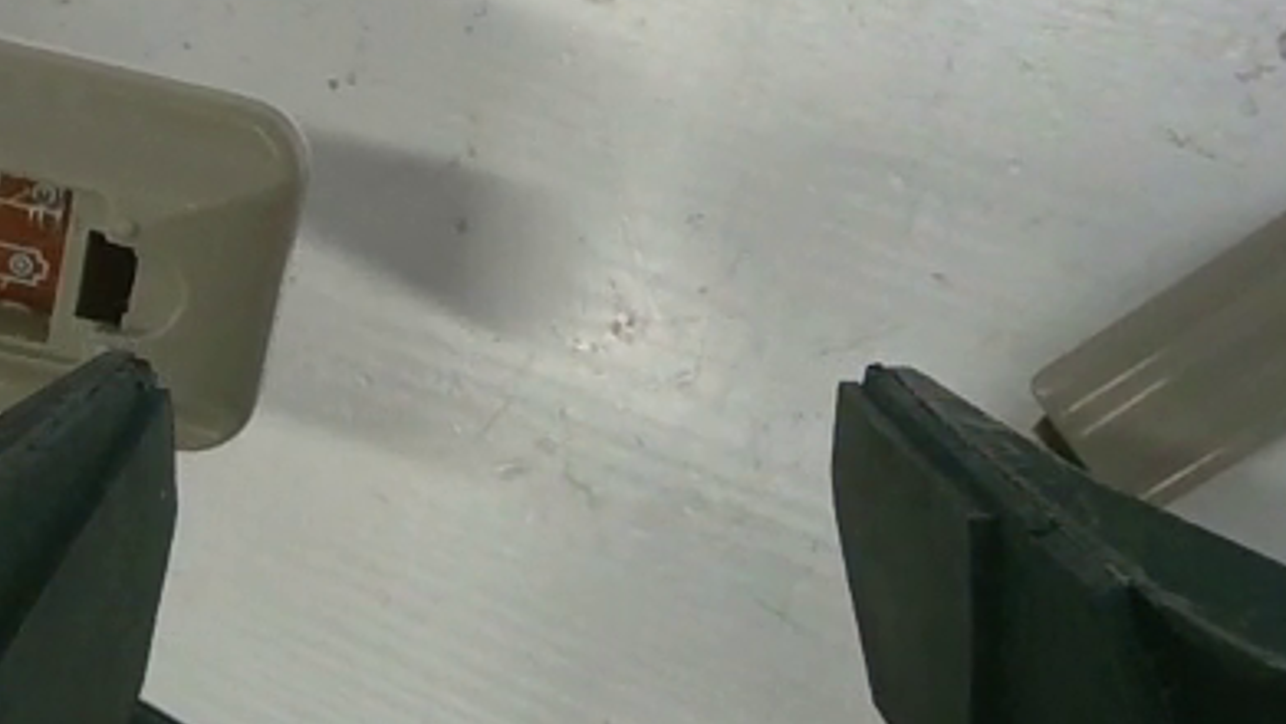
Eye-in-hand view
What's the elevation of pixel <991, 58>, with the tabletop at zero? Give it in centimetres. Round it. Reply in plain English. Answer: Pixel <991, 58> is 0 cm above the tabletop.
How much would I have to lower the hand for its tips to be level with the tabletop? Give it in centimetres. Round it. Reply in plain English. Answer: The fingertips are 8 cm off the tabletop.
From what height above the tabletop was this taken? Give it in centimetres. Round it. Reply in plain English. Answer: The lens's height over the tabletop is 22 cm.
